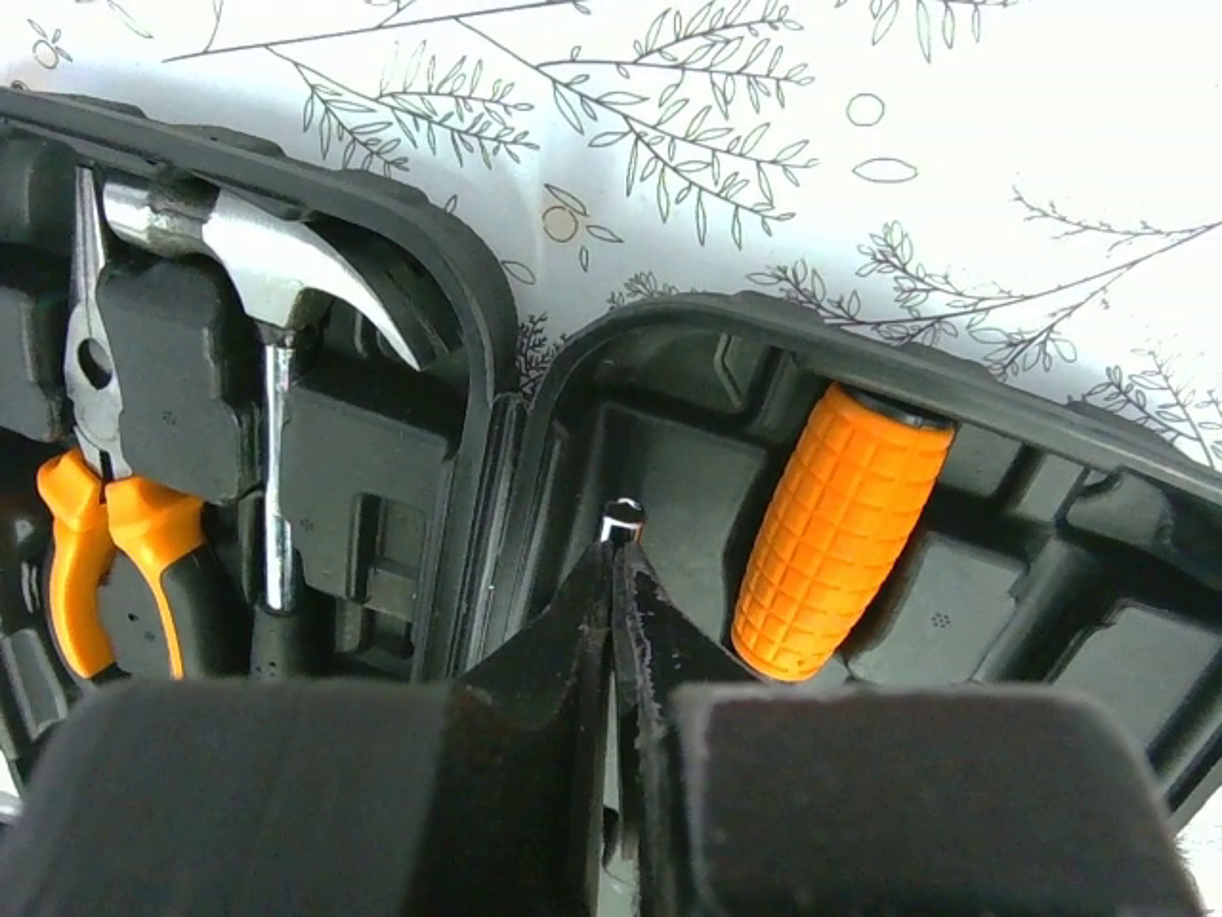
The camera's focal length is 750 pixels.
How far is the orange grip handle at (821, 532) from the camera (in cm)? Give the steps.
Real span ≈ 2.6 cm
Endpoints: (769, 507), (893, 566)
Span in the image = √((893 − 769)² + (566 − 507)²) = 137 px
Depth = focal length × real span / span in the image = 750 × 2.6 / 137 = 14.2 cm
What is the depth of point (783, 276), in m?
0.149
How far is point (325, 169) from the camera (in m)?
0.146
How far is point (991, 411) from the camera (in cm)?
12.3
